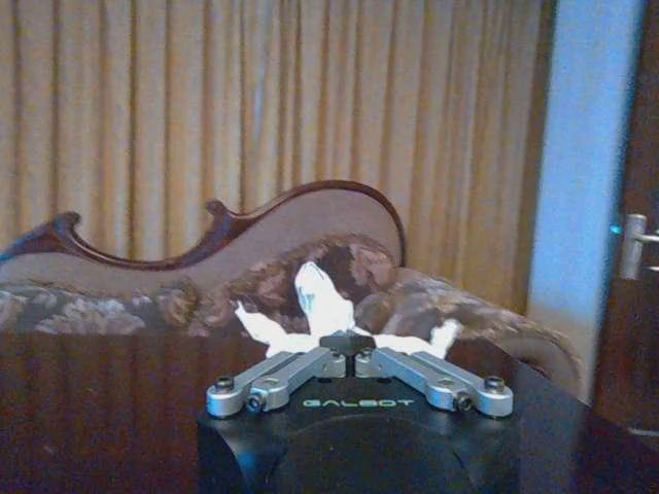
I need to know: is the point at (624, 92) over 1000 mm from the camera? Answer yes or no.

yes

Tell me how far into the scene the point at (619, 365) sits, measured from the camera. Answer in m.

1.498 m

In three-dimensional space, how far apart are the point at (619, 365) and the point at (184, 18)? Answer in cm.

247.5 cm

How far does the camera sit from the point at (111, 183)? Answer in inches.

80.9 in

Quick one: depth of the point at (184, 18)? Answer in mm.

2015 mm

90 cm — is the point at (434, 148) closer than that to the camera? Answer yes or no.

no

